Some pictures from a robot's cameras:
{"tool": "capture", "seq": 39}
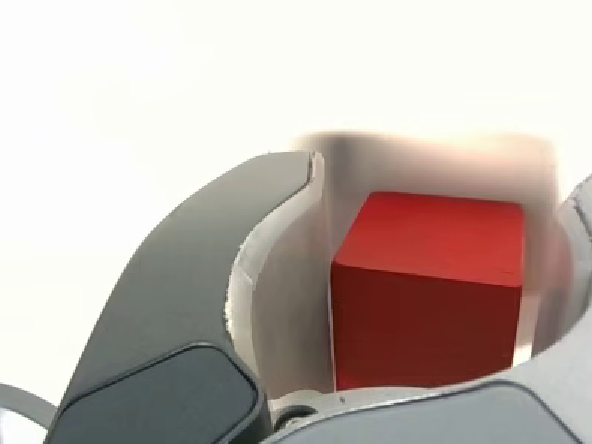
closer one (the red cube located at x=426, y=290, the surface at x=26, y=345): red cube located at x=426, y=290
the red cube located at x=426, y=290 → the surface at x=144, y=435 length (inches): 3
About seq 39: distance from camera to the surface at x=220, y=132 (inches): 7
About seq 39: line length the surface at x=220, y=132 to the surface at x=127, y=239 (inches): 2
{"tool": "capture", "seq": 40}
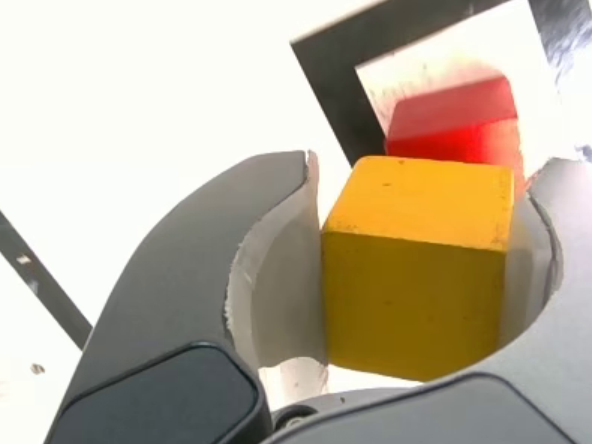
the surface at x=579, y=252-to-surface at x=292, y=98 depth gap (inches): 6
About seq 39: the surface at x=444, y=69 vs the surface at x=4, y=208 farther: surface at x=4, y=208
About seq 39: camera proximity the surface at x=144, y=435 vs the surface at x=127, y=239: surface at x=144, y=435
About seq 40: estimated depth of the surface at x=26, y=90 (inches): 10
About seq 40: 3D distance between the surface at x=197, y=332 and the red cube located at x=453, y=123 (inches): 5
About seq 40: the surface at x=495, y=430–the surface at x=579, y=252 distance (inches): 1
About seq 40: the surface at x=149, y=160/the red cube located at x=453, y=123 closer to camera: red cube located at x=453, y=123
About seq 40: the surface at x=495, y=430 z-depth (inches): 2
